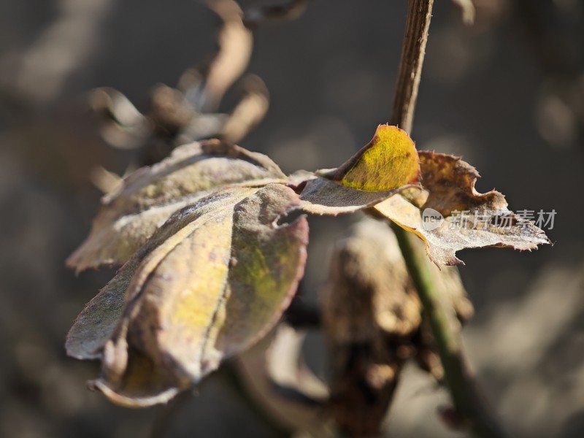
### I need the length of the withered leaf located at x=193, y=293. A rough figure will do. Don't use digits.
Fifty millimetres.

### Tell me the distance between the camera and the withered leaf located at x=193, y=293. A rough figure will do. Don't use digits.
One hundred seventy-three millimetres.

